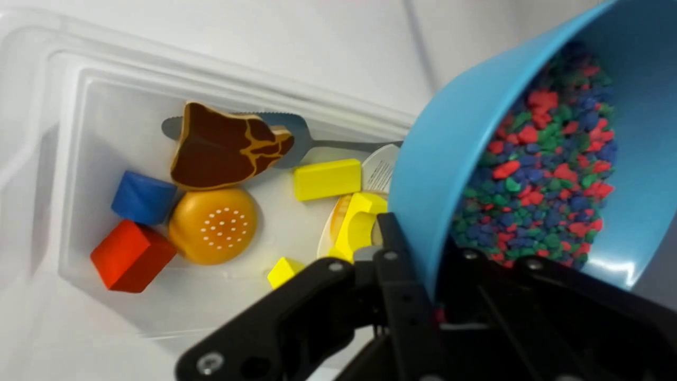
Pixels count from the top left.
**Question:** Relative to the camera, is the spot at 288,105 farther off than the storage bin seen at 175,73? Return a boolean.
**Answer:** True

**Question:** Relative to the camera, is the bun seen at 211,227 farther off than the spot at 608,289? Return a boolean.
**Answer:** True

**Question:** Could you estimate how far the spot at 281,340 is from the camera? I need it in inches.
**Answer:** 3.6 in.

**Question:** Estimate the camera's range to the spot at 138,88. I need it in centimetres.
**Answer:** 26.2 cm.

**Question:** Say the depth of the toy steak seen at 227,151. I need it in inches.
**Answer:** 11.3 in.

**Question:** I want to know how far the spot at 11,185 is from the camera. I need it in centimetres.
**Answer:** 24.7 cm.

